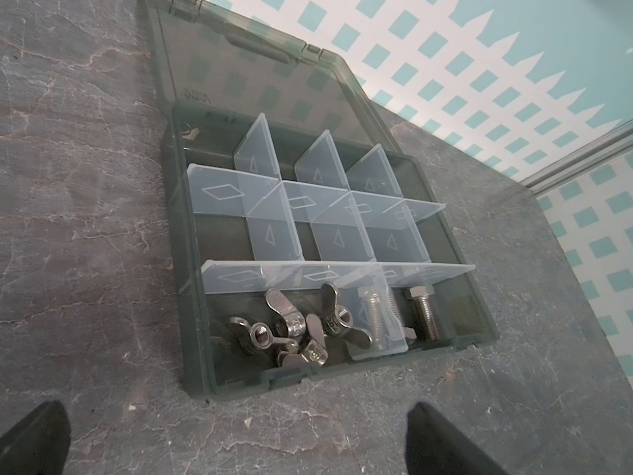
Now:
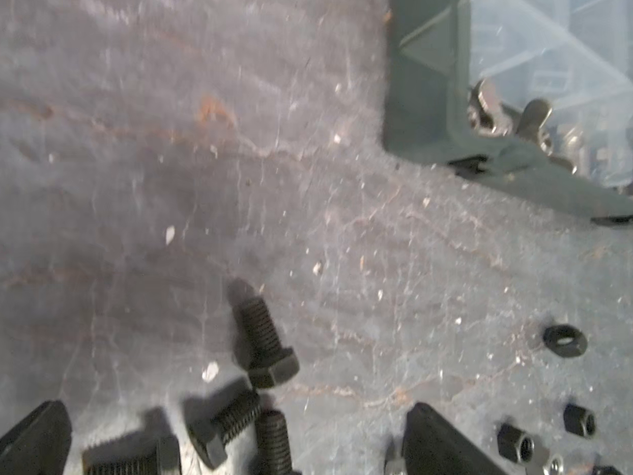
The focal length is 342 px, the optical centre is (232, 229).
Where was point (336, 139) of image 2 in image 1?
[131, 408]
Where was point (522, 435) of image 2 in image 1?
out of view
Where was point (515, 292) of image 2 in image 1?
[374, 467]
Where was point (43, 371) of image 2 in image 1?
out of view
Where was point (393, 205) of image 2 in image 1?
[209, 446]
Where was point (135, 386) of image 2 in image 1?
out of view
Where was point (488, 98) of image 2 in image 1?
[275, 301]
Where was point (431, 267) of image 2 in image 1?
out of view
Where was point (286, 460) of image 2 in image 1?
out of view
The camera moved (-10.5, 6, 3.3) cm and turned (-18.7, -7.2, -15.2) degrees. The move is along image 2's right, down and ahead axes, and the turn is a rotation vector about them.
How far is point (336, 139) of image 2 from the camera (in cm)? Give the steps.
Match in image 1: (131, 408)
Lens distortion: small, but non-square pixels can throw off triangulation
Depth ≈ 19.0 cm
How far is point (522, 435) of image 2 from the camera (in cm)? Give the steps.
Match in image 1: out of view, so can't triangulate
Depth ≈ 22.3 cm
